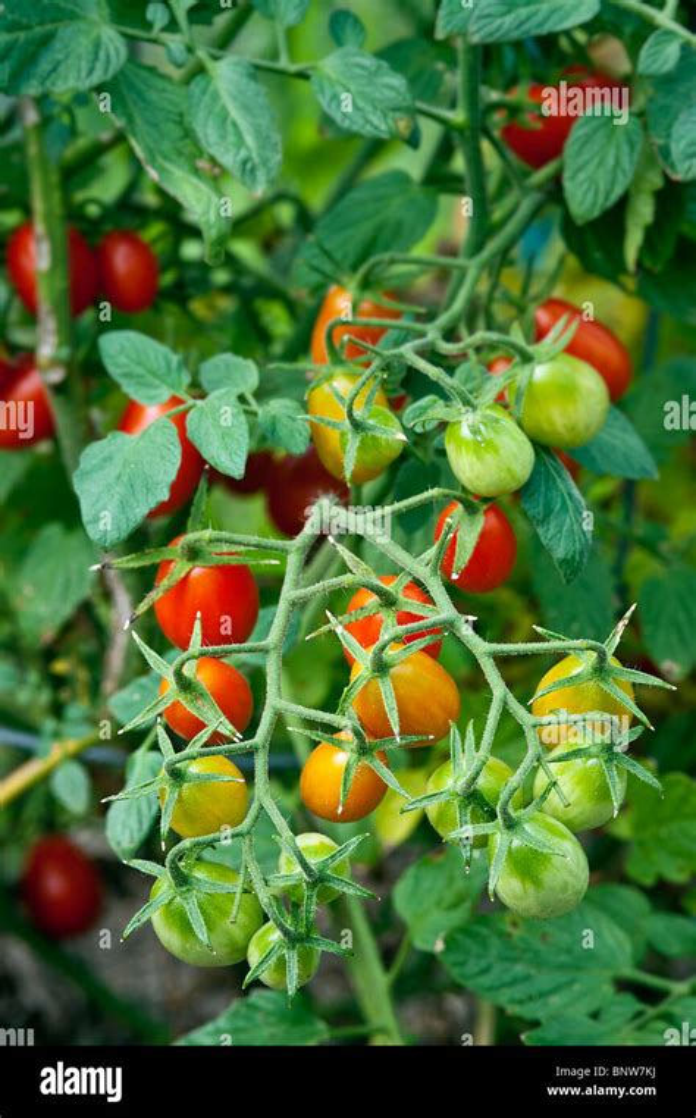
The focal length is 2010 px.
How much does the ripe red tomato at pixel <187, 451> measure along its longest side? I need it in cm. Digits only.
3.4

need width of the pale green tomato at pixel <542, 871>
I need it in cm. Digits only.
2.6

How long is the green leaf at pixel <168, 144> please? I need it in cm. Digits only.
6.5

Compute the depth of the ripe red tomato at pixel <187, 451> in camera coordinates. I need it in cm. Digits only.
65.1

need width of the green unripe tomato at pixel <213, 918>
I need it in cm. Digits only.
2.8

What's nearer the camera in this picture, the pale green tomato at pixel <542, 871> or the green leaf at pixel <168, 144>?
pale green tomato

